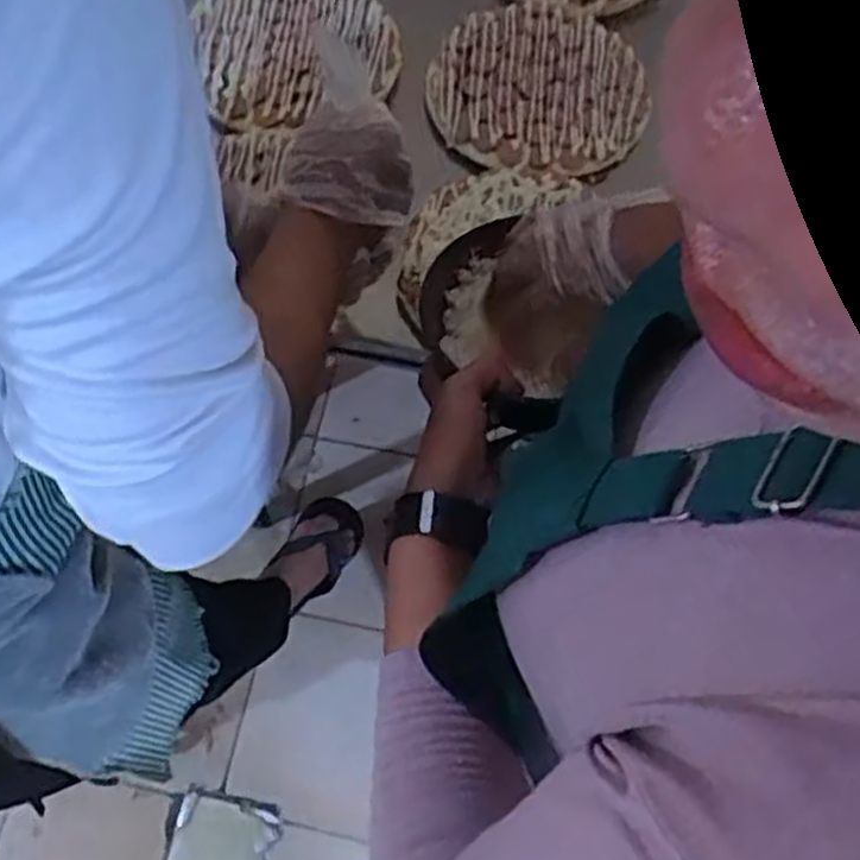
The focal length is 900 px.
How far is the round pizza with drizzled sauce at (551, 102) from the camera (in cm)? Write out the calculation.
Edge pixels: (423, 93), (649, 93)
Actual size: about 20.8 cm
Size in the image = 649 - 423 = 226 px
Depth = focal length * actual size / size in the image = 900 * 20.8 / 226 = 82.8 cm
